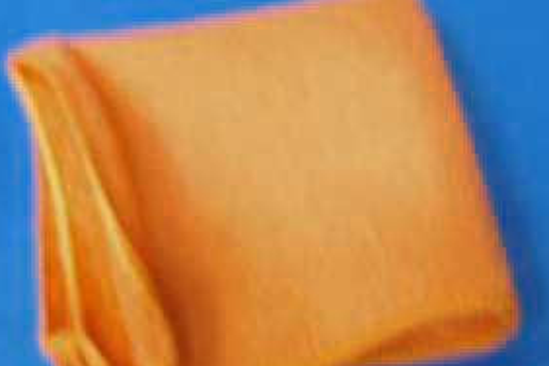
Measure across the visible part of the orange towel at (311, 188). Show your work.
True size ≈ 14.0 cm
Edge pixels: (39, 233), (475, 161)
Size in the image = √((475 − 39)² + (233 − 161)²) = 442 px
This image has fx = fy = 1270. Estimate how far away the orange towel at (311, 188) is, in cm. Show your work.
Distance = focal length × true size ÷ size in the image = 1270 × 14.0 ÷ 442 = 40.2 cm
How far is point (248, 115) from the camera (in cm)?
41.9
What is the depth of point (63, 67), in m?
0.417
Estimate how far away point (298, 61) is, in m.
0.432
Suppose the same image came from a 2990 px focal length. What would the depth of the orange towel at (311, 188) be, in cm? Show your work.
Distance = focal length × true size ÷ size in the image = 2990 × 14.0 ÷ 442 = 94.7 cm
